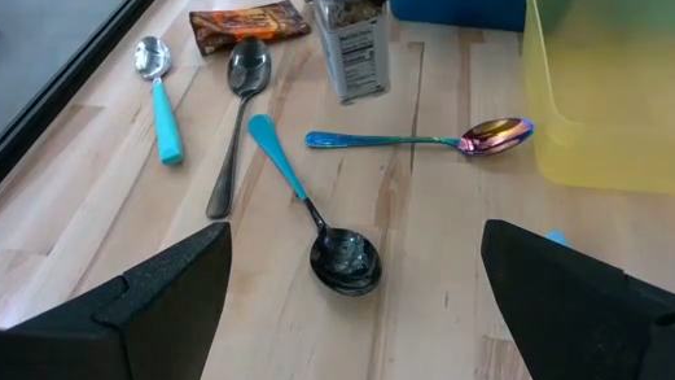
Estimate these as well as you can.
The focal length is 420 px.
If the gripper sweeps from the far right of the camera view to the far left, does it pass the crinkled brown snack wrapper at column 271, row 22 before or after passing its current position?

after

If they were exactly equal in size, which would fill less of the frame: the iridescent spoon at column 502, row 134 or the crinkled brown snack wrapper at column 271, row 22?

the crinkled brown snack wrapper

Counting items across the picture from one side, which side, left or right, should you count from for the crinkled brown snack wrapper at column 271, row 22 to be counted after the iridescent spoon at column 502, row 134?

right

Is the sign of range_to(the iridescent spoon at column 502, row 134) minus range_to(the crinkled brown snack wrapper at column 271, row 22) negative or positive?

negative

Suppose the picture is mirrored left-to-right. Is the turquoise handle at column 259, row 126 then to the left or right of the iridescent spoon at column 502, row 134?

right

